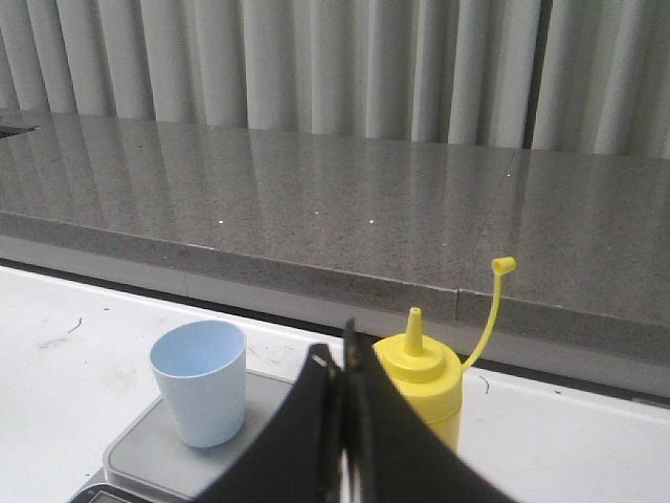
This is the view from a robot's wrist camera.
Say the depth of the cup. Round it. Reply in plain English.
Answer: 0.44 m, roughly.
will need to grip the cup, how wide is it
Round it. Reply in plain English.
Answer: 0.07 m wide.
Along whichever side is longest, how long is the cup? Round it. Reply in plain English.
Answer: I make the cup about 0.10 m.
